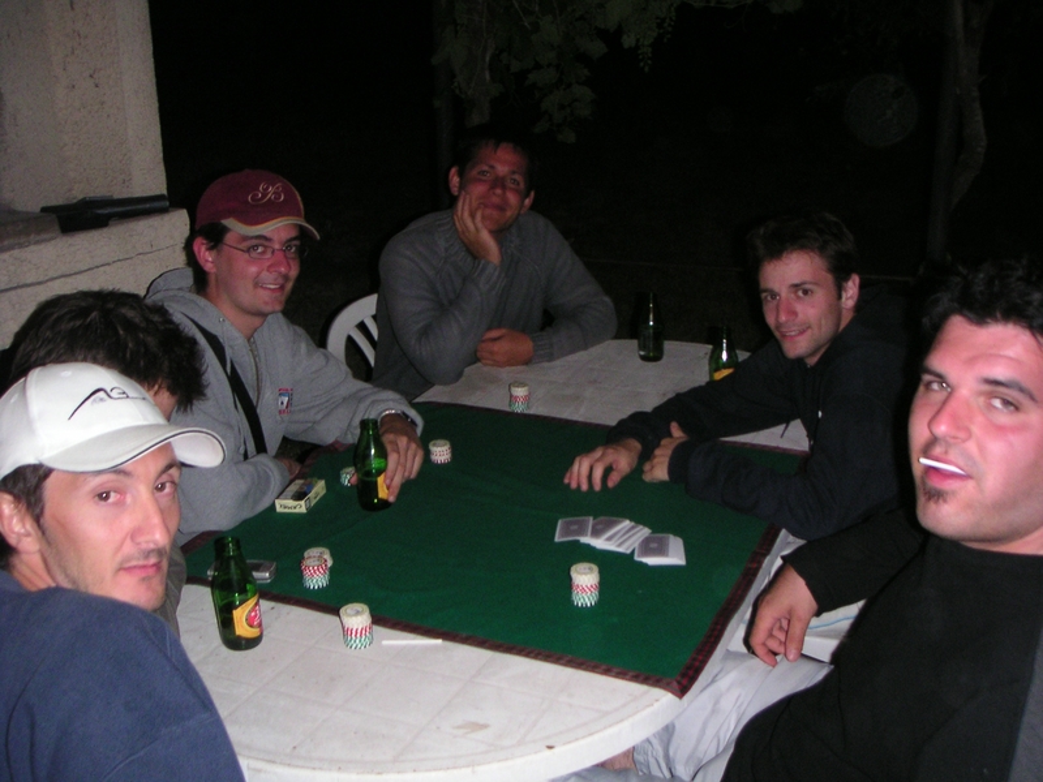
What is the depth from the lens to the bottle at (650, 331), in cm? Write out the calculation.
Edges: (650, 292), (650, 362)
True size parallel to the image plane ≈ 16.5 cm
Apparent size = 362 − 292 = 70 px
Focal length ≈ 1140 px
Distance from the camera = focal length × true size ÷ apparent size = 1140 × 16.5 ÷ 70 = 268.7 cm
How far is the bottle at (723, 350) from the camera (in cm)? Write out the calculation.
Edges: (722, 326), (721, 378)
True size parallel to the image plane ≈ 11.2 cm
Apparent size = √((722 − 721)² + (378 − 326)²) = 52 px
Distance from the camera = focal length × true size ÷ apparent size = 1140 × 11.2 ÷ 52 = 245.5 cm
